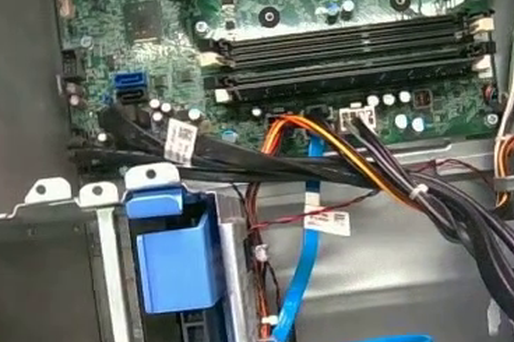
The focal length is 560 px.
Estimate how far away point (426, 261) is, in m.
0.336
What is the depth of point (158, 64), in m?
0.315
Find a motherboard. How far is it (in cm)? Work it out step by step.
Pixel: (221, 10)
Edges: (59, 18), (490, 18)
Apparent size = 490 − 59 = 431 px
Physical size ≈ 24.1 cm
Distance from the camera = focal length × physical size / apparent size = 560 × 24.1 / 431 = 31.3 cm
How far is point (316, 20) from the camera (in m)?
0.314
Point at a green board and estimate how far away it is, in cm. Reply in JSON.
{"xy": [125, 28], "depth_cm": 31.4}
